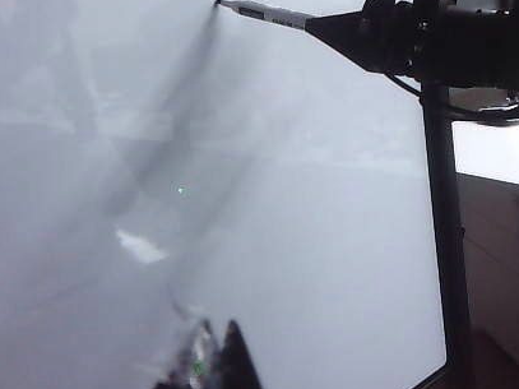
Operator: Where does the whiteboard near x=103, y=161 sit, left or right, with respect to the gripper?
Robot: left
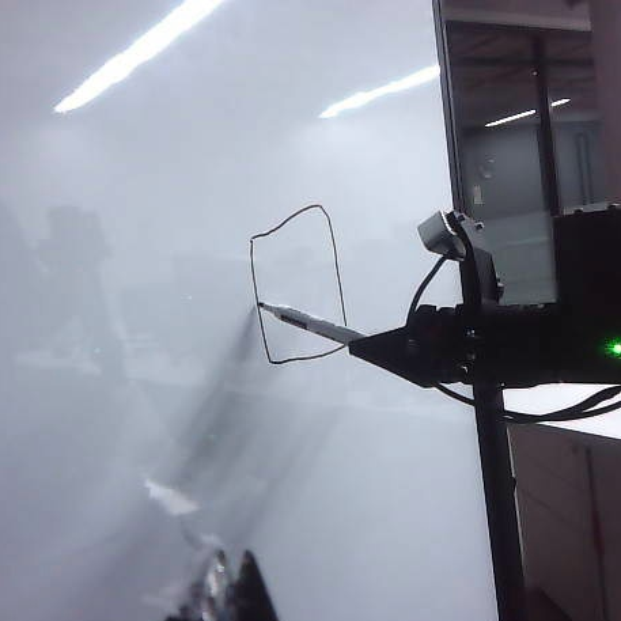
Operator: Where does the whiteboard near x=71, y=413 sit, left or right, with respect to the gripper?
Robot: left
